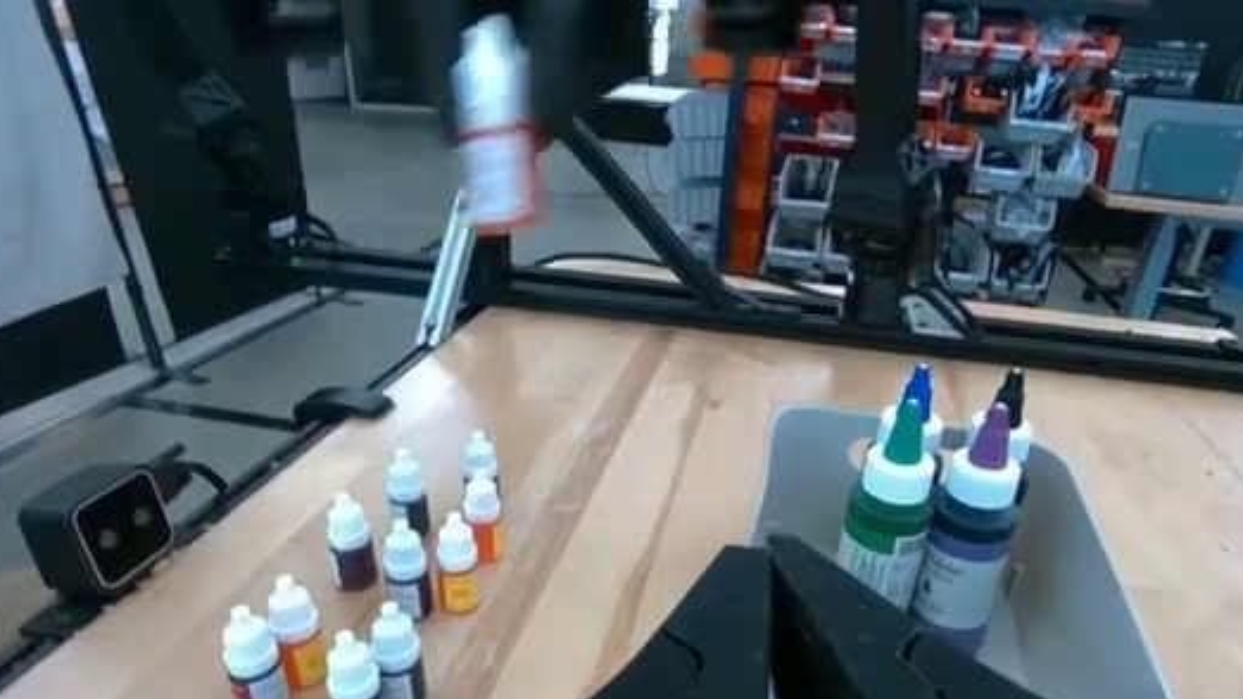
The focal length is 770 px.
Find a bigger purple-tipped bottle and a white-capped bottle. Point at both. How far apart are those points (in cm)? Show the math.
Bigger purple-tipped bottle: pixel (968, 543), depth ~ 31.0 cm
White-capped bottle: pixel (250, 655), depth ~ 28.3 cm
Offset in the image plane ~ 27.8 cm
Depth offset = 31.0 - 28.3 = 2.7 cm
Total distance = sqrt(offset in the image plane**2 + depth offset**2) = sqrt(27.8**2 + 2.7**2) = 27.9 cm
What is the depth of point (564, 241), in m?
3.455
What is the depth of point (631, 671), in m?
0.067
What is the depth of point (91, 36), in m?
1.925
